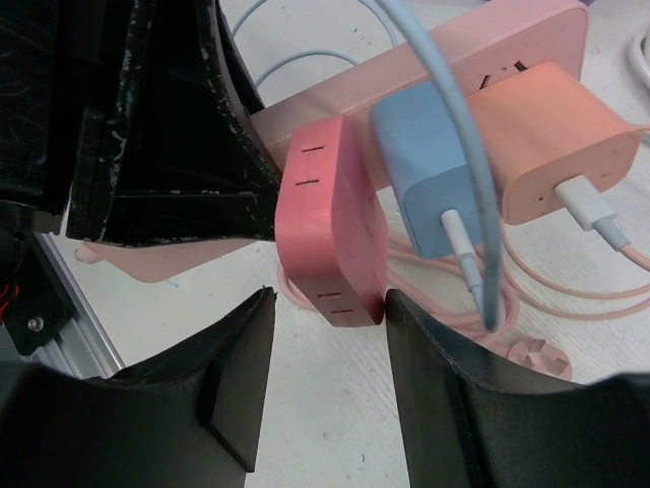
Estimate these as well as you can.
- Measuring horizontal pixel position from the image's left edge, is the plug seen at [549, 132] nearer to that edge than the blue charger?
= no
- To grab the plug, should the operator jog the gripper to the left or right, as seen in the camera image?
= right
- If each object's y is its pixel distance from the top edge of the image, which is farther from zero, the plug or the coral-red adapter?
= the coral-red adapter
